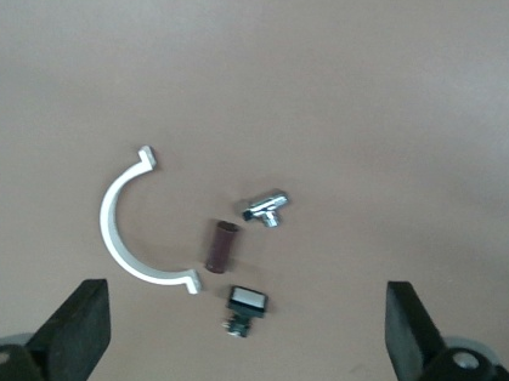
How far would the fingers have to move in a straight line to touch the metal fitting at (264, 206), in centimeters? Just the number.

42.6

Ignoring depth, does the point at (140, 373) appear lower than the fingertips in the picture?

yes

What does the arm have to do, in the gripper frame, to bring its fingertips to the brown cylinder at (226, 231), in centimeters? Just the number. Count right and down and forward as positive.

(-5.4, 10.1, 41.7)

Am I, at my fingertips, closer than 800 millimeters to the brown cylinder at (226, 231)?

yes

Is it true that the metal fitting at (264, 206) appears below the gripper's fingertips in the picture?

no

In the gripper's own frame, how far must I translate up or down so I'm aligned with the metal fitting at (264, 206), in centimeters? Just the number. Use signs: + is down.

7.1

